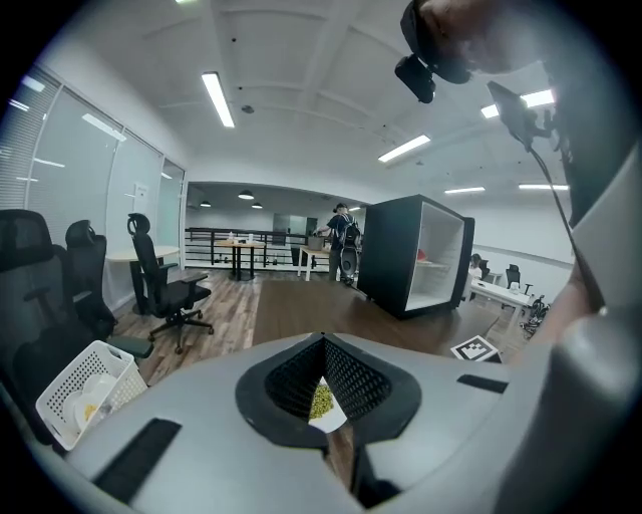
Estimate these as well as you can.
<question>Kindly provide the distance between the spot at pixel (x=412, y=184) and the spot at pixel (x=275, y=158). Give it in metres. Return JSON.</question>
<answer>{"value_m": 4.23}</answer>
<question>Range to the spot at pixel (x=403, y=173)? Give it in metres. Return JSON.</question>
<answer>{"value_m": 4.01}</answer>
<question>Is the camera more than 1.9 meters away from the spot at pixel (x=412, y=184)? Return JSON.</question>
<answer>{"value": true}</answer>
